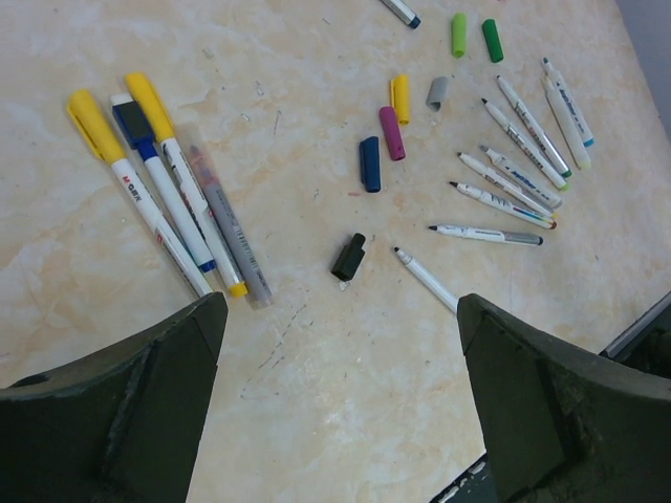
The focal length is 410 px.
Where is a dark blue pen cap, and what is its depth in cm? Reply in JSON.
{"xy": [369, 147], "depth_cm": 30.4}
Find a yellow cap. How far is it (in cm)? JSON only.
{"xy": [85, 112], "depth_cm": 21.5}
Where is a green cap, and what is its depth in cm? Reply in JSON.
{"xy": [459, 18], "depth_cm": 38.6}
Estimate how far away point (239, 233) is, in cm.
24.3
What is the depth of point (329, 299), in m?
0.276
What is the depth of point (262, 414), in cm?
24.1
